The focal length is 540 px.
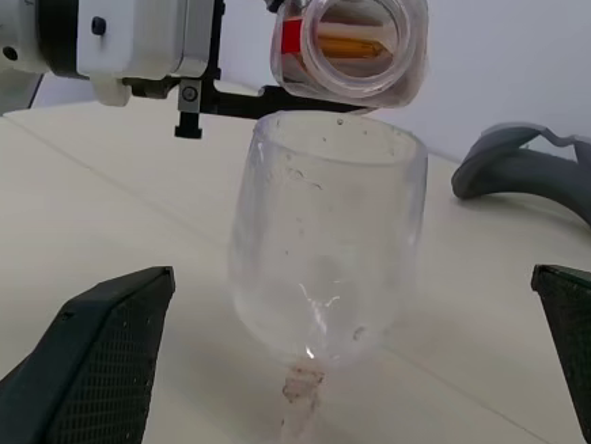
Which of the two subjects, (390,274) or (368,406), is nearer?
(390,274)

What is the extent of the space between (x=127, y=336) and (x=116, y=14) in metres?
0.12

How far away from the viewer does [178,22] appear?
0.17 meters

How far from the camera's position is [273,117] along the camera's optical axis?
7.38 inches

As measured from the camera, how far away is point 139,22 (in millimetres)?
163

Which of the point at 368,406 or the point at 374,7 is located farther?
the point at 368,406

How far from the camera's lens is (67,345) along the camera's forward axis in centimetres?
6.8

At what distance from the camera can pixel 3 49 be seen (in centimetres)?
21.0

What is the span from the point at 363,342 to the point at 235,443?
118mm

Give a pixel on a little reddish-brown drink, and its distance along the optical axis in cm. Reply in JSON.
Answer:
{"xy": [349, 42], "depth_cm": 19.0}

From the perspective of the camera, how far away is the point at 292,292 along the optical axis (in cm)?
18.7

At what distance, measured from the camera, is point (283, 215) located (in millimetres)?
177

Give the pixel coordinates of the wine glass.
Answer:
(315, 302)

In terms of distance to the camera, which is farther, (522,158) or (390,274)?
(522,158)

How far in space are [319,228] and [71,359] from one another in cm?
11.6

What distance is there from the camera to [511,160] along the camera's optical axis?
0.56m

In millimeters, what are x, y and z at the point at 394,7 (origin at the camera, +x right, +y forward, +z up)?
(34, 181, 72)

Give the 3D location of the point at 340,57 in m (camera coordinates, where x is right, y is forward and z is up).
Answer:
(0.016, 0.194, 0.059)

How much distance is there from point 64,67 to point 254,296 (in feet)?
0.40
